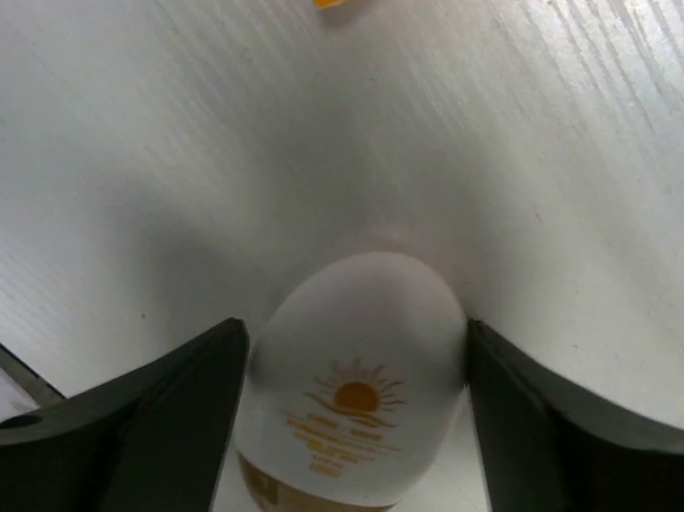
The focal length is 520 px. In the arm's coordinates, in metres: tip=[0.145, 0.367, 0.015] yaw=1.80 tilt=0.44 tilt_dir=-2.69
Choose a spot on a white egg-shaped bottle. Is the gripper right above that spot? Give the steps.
White egg-shaped bottle: pixel (351, 396)
Where the gripper would land: (354, 332)
Gap right in the picture ≈ 0.003 m
Gap up in the picture ≈ -0.007 m
Picture right, in the arm's axes = (cos(yaw), sin(yaw)) = (cos(1.80), sin(1.80)) = (-0.227, 0.974)
Picture up, in the arm's axes = (-sin(yaw), cos(yaw)) = (-0.974, -0.227)
Move = gap right × picture right + gap up × picture up = 0.003 × (-0.227, 0.974) + (-0.007) × (-0.974, -0.227) = (0.006, 0.005) m
Goal = tip + move = (0.145, 0.367) + (0.006, 0.005) = (0.151, 0.372) m
Length of the move = √(0.006² + 0.005²) = 0.008 m
Lined up (within 0.02 m)? 0.008 < 0.02, so yes
